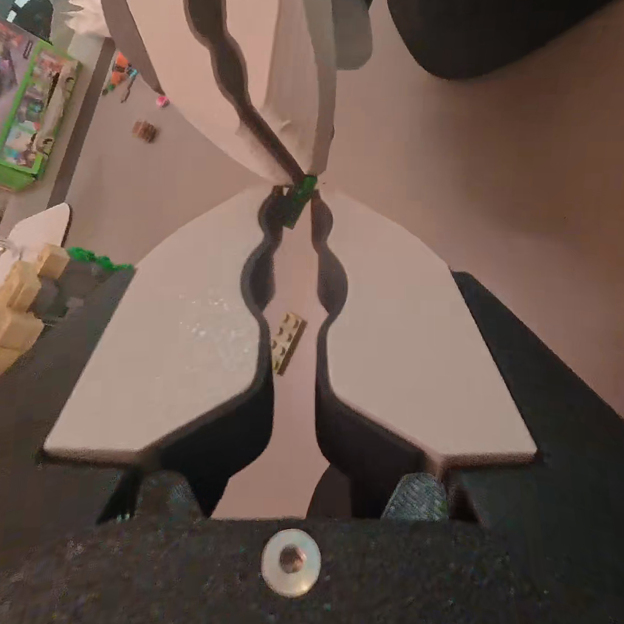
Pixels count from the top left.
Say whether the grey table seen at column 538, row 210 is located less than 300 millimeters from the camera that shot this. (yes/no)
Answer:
Yes.
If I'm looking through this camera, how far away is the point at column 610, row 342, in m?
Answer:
0.179 meters.
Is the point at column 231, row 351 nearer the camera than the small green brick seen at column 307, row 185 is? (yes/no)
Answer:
Yes.
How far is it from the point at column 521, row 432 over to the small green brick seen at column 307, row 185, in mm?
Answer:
78 millimeters.
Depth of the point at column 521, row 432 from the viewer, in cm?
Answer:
7.1 centimeters.
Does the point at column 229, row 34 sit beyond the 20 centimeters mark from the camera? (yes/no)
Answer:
No.
